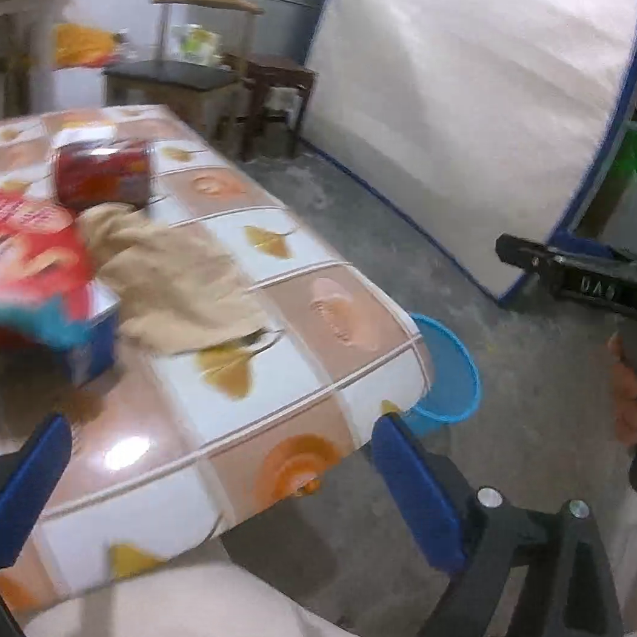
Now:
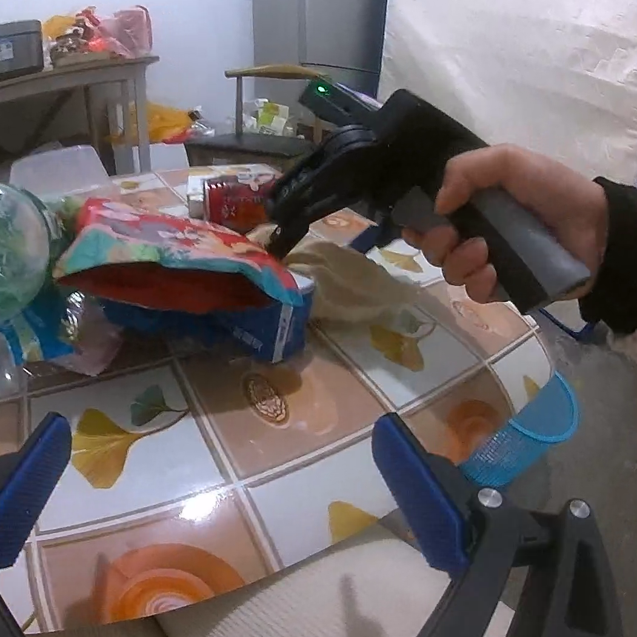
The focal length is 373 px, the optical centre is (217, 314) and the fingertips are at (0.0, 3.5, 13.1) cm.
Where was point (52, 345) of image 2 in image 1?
out of view
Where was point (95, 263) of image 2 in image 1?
out of view
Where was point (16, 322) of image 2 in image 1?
out of view
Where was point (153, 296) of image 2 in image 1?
out of view
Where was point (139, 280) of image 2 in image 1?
out of view
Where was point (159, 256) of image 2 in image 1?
out of view
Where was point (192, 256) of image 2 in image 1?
out of view
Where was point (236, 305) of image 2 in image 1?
[14, 348]
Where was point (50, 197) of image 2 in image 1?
out of view
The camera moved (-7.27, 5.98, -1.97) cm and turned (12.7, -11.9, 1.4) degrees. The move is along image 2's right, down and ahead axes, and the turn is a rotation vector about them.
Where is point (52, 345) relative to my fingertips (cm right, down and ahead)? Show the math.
Match in image 1: out of view, so can't triangulate
Depth ≈ 19.1 cm
Right of the camera ≈ -9.1 cm
Down from the camera ≈ 1.7 cm
From the fingertips = (right, down, depth) − fingertips = (-9.1, 1.7, 19.1) − (0.0, 3.5, 13.1) = (-9.1, -1.8, 6.0) cm
Between the fingers? no
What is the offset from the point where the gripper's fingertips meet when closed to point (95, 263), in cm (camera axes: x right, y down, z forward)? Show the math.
Match in image 1: out of view, so can't triangulate
Depth ≈ 16.5 cm
Right of the camera ≈ -5.6 cm
Down from the camera ≈ -2.4 cm
From the fingertips = (right, down, depth) − fingertips = (-5.6, -2.4, 16.5) − (0.0, 3.5, 13.1) = (-5.6, -5.9, 3.4) cm
Between the fingers? no
